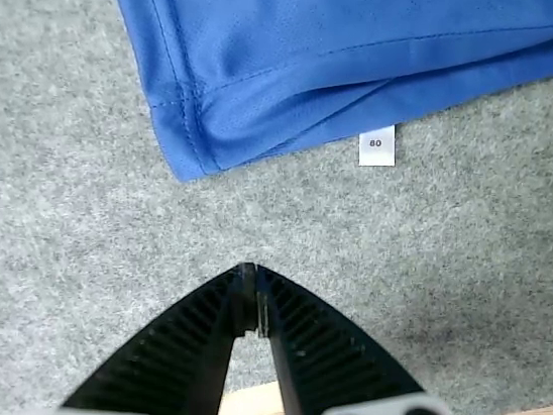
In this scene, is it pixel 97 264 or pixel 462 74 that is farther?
pixel 97 264

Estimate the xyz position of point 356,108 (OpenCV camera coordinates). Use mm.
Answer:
(31, -38, 178)

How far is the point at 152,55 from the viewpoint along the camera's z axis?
0.174m

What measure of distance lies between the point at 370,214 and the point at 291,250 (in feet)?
0.128

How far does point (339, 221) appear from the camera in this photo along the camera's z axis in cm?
20.2

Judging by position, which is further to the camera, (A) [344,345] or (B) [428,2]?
(B) [428,2]

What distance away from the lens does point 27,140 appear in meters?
0.194

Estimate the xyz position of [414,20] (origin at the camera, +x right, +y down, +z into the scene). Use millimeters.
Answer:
(51, -69, 169)

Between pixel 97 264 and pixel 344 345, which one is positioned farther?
pixel 97 264

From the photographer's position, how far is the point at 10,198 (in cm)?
20.3

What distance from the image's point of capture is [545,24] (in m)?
0.167

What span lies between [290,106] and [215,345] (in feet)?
0.346

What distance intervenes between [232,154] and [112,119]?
0.053 m

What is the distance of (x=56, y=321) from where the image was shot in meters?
0.224

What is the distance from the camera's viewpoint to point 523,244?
0.668 feet

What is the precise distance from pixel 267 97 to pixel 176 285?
0.098 m

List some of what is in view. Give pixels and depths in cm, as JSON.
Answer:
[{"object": "small white tag", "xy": [376, 146], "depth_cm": 19.1}]

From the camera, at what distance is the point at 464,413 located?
236mm
